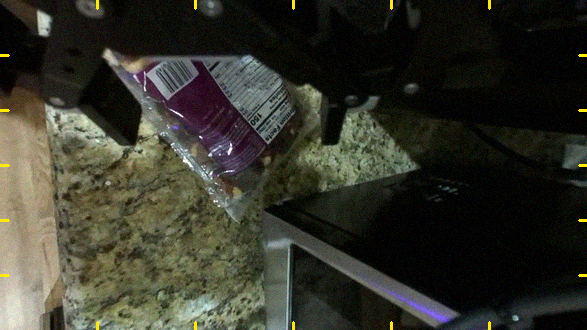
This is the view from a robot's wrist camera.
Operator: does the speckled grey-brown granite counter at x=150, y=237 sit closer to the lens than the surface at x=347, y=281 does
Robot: no
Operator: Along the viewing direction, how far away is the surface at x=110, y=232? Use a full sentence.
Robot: The range from the camera to the surface at x=110, y=232 is 29.7 cm.
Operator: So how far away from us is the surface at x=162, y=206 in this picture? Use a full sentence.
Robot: Measured from the camera, the surface at x=162, y=206 is 31.9 cm away.
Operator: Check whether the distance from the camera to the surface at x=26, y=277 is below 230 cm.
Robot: yes
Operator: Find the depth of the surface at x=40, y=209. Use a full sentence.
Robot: The surface at x=40, y=209 appears at a camera distance of 98.6 cm.
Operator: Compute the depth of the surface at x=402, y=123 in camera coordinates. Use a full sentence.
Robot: By my estimate, the surface at x=402, y=123 is 51.1 cm from the camera.
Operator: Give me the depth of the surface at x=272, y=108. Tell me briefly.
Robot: The camera depth at the surface at x=272, y=108 is 32.8 cm.
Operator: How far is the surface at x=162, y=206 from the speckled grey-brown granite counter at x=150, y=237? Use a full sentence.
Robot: The segment joining the surface at x=162, y=206 and the speckled grey-brown granite counter at x=150, y=237 has a length of 3.1 cm.
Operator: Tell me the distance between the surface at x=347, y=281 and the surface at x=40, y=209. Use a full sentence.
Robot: The surface at x=347, y=281 and the surface at x=40, y=209 sit about 106.8 cm from each other.
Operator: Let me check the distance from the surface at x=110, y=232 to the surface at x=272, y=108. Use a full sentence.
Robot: The real-world distance between the surface at x=110, y=232 and the surface at x=272, y=108 is approximately 18.5 cm.
